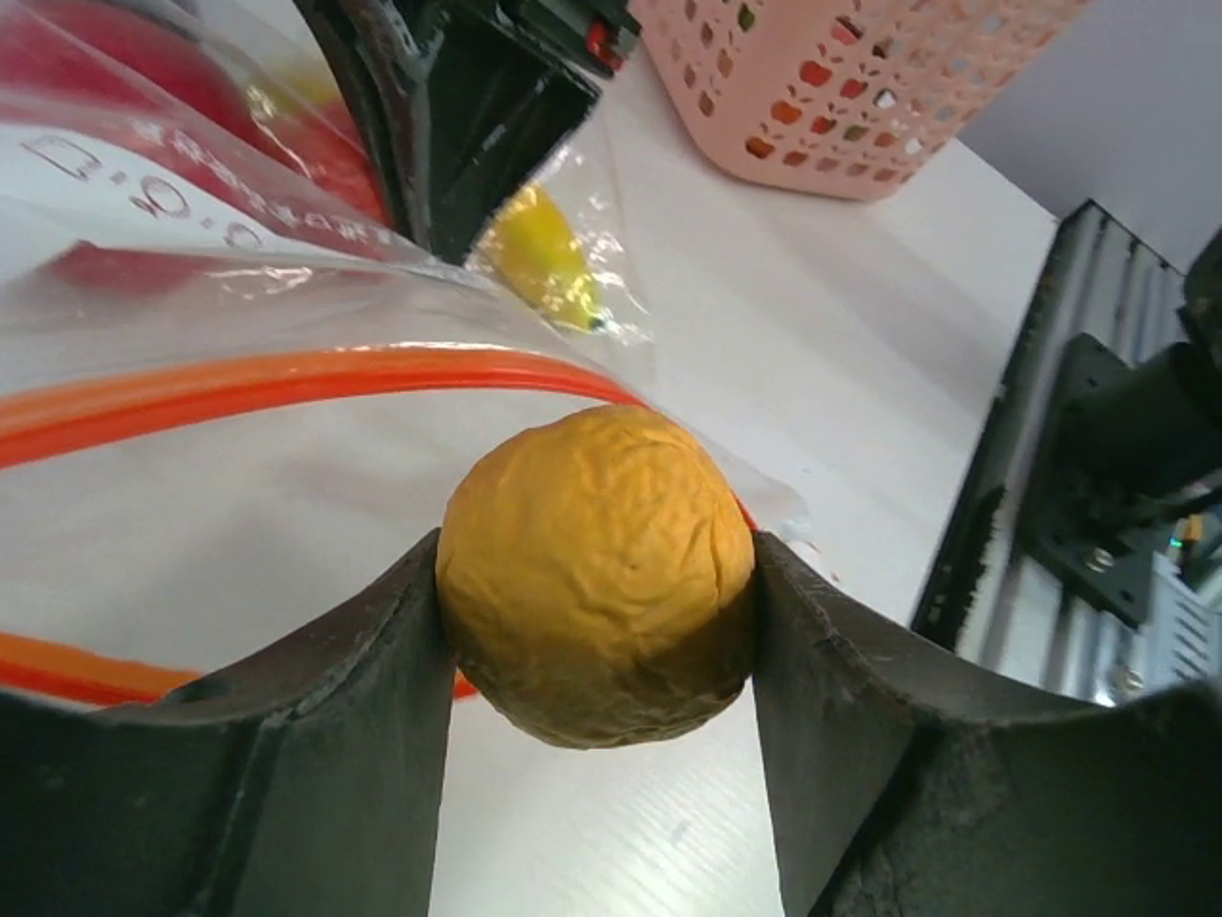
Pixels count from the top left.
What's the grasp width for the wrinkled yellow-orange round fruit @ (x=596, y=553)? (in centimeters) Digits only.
5.1

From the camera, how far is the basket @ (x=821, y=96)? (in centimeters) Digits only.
35.4

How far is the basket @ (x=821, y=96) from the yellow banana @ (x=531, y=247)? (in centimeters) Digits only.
17.6

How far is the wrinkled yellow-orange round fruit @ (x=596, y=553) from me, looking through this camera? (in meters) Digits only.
0.107

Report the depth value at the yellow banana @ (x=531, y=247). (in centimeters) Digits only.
28.4

